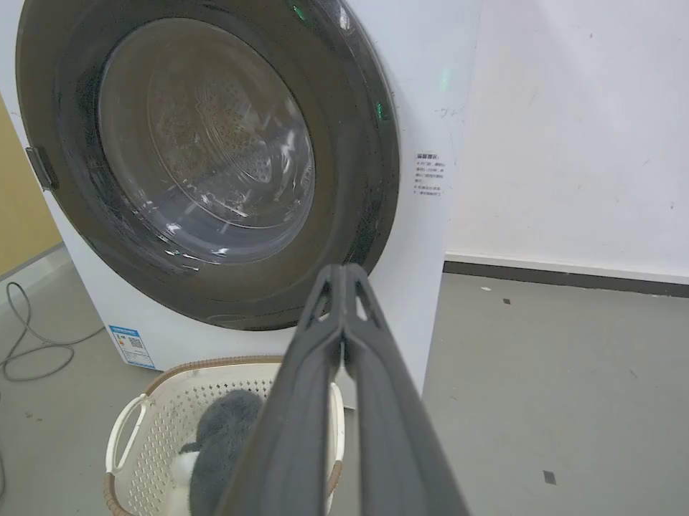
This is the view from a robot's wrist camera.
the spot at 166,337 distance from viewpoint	25.5in
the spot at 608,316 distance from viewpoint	34.8in
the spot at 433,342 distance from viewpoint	32.4in
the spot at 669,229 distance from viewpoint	33.5in
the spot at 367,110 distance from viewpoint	12.9in
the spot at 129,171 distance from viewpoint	19.6in
